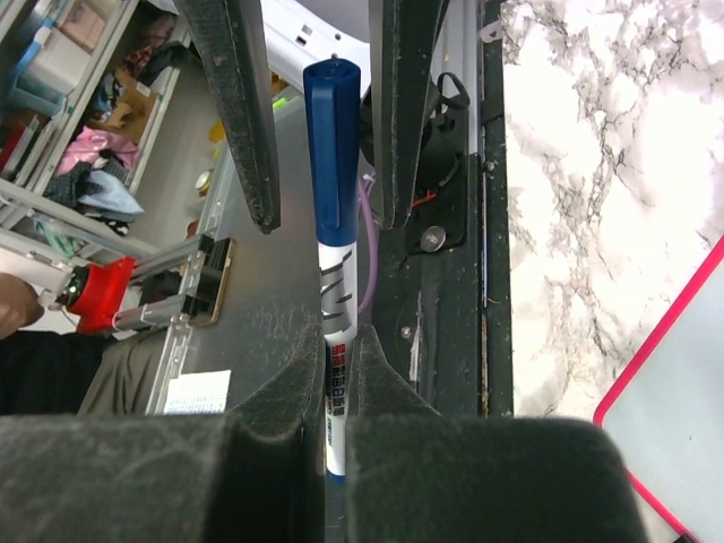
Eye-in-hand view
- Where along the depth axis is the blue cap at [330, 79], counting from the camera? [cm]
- 8.9 centimeters
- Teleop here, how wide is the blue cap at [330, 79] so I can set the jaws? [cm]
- 1.0 centimeters
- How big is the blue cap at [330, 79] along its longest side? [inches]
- 1.6 inches
